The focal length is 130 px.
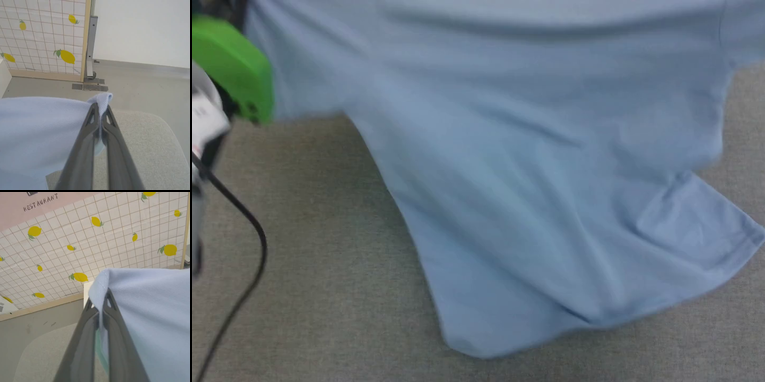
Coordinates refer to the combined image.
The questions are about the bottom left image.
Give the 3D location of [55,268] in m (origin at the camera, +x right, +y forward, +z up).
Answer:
(-0.252, 0.813, 0.119)

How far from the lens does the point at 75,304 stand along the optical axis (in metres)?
1.00

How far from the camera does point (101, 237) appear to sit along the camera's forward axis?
0.70 meters

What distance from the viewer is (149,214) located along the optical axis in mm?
644

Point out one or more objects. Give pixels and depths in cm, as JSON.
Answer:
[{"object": "pink RESTAURANT panel", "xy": [7, 208], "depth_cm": 57.4}, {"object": "lemon-printed grid panel", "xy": [113, 231], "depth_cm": 69.1}]

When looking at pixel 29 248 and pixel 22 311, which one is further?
pixel 22 311

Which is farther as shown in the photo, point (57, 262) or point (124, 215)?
point (57, 262)

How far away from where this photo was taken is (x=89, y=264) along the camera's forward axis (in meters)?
0.81

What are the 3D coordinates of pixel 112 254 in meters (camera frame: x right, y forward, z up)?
(0.109, 0.781, 0.200)

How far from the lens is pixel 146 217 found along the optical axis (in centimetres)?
65.3

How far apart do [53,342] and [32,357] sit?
0.08 metres

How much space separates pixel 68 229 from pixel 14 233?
10.79 inches

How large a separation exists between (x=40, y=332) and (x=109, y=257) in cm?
70.7

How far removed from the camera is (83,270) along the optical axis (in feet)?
2.75

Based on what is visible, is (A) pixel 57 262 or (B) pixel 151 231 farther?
(A) pixel 57 262

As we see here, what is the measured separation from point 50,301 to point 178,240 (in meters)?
0.97

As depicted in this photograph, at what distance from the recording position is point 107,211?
620 mm

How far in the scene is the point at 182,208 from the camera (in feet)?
2.07
